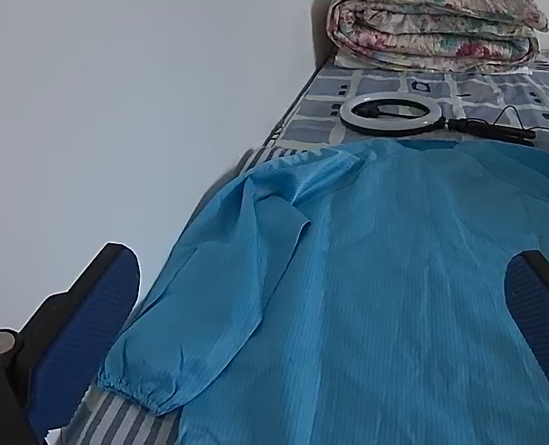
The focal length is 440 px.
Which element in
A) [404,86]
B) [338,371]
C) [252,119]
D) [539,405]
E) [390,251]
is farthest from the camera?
[404,86]

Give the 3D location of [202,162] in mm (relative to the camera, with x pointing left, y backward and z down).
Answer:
(129, -787, -106)

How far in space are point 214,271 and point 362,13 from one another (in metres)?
1.125

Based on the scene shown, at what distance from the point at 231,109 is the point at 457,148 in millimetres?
481

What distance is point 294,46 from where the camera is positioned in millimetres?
1224

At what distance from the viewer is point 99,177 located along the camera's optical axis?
52.8 centimetres

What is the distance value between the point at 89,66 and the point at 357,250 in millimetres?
472

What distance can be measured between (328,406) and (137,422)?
221 millimetres

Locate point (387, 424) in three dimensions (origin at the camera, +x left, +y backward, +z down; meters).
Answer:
(-0.116, -0.447, 0.229)

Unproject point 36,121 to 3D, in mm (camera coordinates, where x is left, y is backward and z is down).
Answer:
(250, -409, -93)

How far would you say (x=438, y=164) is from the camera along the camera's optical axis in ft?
2.763

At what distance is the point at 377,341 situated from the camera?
1.782ft

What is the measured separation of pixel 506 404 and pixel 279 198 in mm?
517

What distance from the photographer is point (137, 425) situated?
18.50 inches

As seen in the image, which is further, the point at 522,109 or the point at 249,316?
the point at 522,109

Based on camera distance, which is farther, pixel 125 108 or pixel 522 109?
pixel 522 109

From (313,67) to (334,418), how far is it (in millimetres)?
1251

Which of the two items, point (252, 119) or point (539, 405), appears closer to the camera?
point (539, 405)

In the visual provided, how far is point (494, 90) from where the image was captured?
1252mm

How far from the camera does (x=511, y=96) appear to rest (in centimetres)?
120.4

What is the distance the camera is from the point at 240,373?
529mm

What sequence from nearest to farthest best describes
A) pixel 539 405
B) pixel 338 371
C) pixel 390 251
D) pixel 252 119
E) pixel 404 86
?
1. pixel 539 405
2. pixel 338 371
3. pixel 390 251
4. pixel 252 119
5. pixel 404 86

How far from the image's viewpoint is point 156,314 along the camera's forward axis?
596 millimetres
